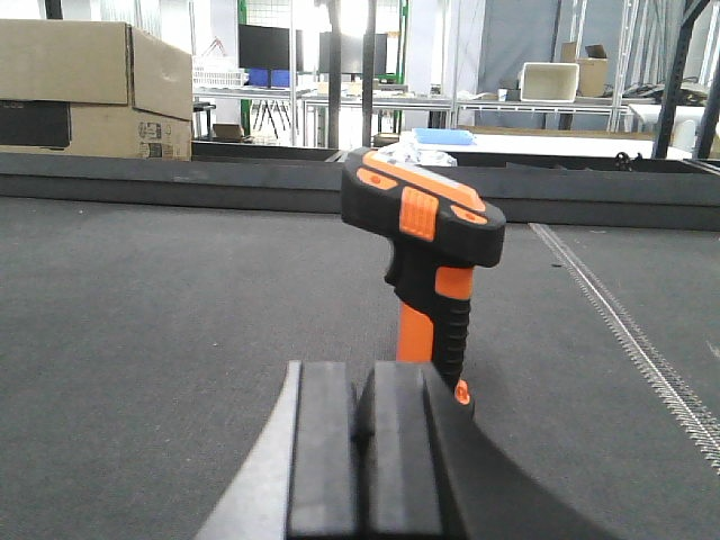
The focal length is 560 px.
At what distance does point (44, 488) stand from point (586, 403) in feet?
1.218

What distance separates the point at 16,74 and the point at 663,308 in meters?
1.035

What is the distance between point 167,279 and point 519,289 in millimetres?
408

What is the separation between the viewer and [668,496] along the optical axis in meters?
0.332

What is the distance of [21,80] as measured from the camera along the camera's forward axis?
3.110 ft

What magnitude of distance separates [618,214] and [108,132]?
86.5cm

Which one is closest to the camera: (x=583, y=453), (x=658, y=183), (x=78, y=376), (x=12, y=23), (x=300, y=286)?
(x=583, y=453)

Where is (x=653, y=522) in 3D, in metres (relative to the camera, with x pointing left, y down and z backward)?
(-0.165, 0.151, -0.313)

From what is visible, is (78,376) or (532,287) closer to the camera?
(78,376)

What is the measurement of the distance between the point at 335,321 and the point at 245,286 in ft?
0.452

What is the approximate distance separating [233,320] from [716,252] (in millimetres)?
672

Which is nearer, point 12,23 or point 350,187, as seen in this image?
point 350,187

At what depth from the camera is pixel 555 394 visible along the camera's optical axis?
0.435 m

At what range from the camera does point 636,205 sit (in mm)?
891

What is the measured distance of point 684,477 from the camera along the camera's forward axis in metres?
0.348

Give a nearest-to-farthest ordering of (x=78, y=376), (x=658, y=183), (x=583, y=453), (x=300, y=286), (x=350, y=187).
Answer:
(x=350, y=187) < (x=583, y=453) < (x=78, y=376) < (x=300, y=286) < (x=658, y=183)

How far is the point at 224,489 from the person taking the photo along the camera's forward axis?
33.2cm

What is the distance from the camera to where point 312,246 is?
775 mm

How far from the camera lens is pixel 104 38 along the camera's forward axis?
36.28 inches

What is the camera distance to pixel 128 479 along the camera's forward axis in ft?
1.106

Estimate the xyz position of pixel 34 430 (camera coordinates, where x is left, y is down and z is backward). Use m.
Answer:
(0.220, 0.120, -0.381)

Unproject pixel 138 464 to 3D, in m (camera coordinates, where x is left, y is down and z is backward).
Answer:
(0.137, 0.132, -0.350)

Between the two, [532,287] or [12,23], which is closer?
[532,287]
